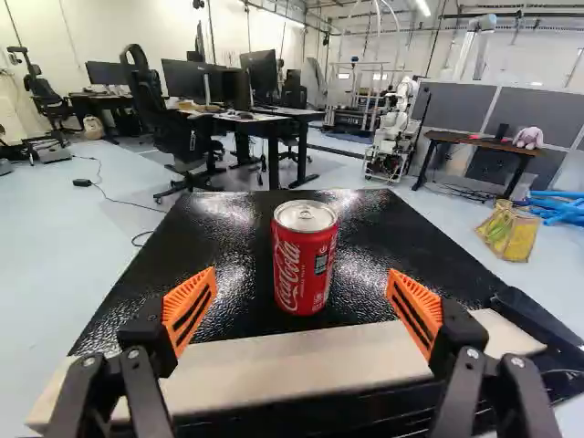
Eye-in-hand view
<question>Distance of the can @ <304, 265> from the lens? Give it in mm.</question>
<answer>185 mm</answer>
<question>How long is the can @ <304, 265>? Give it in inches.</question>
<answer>4.5 in</answer>
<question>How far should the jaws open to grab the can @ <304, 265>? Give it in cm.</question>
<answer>5.6 cm</answer>
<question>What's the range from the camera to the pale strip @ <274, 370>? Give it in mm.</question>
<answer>181 mm</answer>
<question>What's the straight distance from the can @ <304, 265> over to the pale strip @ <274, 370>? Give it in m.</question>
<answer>0.091 m</answer>
